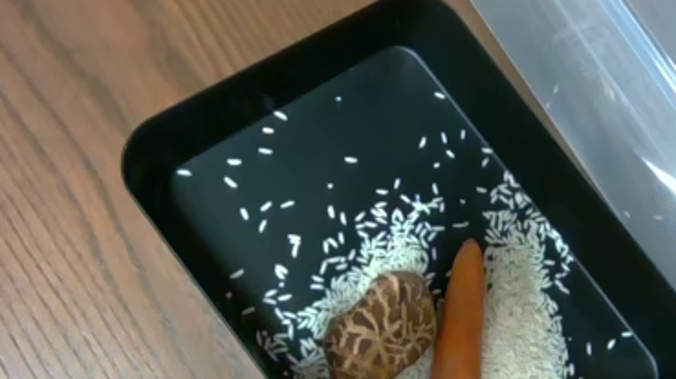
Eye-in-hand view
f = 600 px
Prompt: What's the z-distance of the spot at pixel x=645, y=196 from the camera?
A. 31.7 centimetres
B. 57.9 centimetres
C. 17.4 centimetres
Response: A.

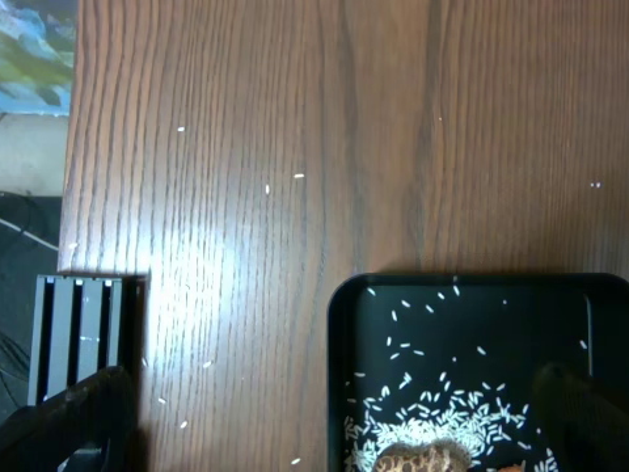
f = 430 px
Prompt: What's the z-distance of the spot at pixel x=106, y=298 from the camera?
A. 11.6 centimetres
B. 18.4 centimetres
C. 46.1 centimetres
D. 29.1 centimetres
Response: D.

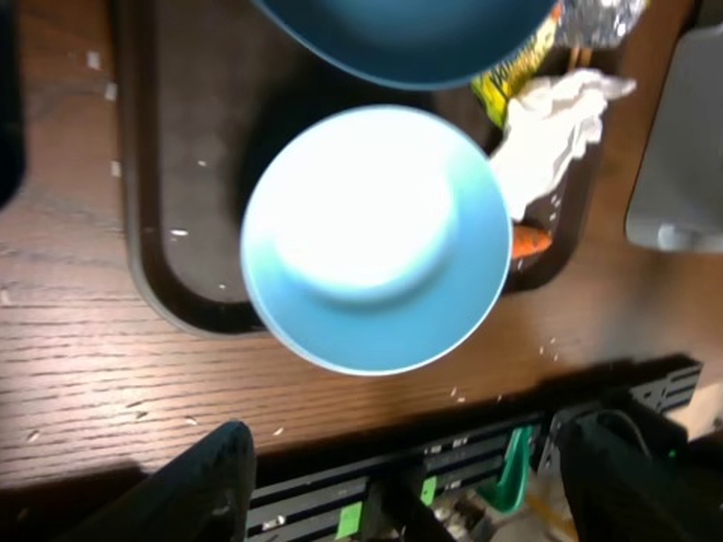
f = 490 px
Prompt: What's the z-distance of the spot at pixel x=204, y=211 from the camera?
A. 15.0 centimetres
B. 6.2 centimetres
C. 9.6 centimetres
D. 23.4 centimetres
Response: D.

